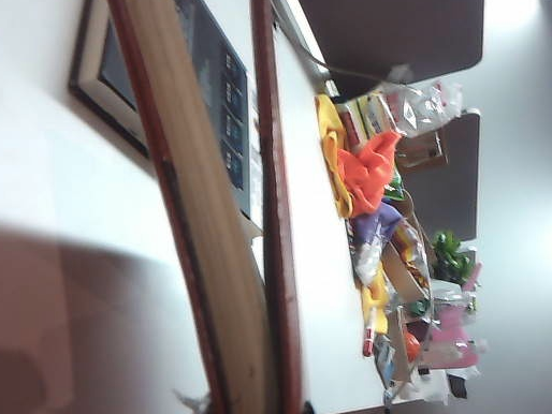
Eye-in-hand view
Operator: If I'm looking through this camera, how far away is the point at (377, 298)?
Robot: 102.3 centimetres
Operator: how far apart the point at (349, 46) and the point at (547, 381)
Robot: 435.0 centimetres
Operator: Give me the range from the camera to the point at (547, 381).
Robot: 419.5 centimetres
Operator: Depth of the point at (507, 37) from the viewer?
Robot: 512.3 centimetres
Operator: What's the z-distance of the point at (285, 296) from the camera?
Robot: 9.7 centimetres
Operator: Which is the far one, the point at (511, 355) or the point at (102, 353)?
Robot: The point at (511, 355)
